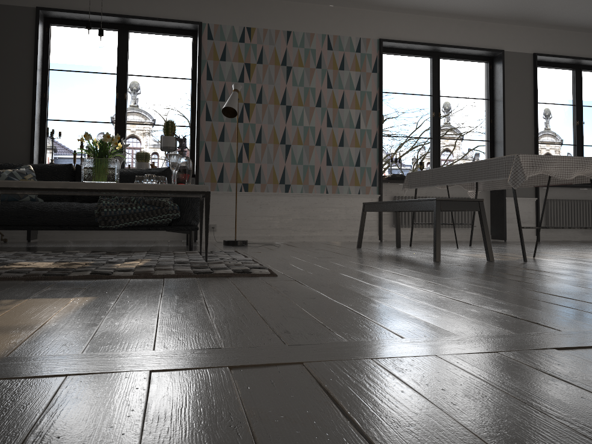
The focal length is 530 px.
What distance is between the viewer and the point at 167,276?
2.69 meters

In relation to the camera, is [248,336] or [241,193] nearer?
[248,336]

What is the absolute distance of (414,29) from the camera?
688 centimetres

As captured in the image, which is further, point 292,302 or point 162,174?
point 162,174

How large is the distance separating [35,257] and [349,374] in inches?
122

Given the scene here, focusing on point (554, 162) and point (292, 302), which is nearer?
point (292, 302)

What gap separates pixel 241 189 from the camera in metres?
6.40

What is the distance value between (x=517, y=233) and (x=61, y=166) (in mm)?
5731

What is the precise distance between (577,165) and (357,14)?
149 inches

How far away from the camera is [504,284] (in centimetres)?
255

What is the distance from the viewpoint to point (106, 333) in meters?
1.44

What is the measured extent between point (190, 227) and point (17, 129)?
8.83 feet

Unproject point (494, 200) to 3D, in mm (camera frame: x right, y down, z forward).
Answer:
(2760, -307, 7369)

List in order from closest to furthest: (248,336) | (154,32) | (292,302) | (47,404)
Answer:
(47,404)
(248,336)
(292,302)
(154,32)

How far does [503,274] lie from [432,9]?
4.77 m

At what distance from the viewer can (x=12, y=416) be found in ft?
2.82

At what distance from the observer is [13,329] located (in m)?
1.47

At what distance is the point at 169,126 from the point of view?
616 cm

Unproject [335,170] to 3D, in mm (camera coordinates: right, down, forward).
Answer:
(495, -648, 6661)

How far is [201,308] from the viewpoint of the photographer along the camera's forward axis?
1.84 m

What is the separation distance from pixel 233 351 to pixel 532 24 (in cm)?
750

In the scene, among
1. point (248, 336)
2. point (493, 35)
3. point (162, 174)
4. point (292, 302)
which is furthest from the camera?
point (493, 35)

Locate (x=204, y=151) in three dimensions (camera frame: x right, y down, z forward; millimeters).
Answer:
(-1084, -842, 6293)
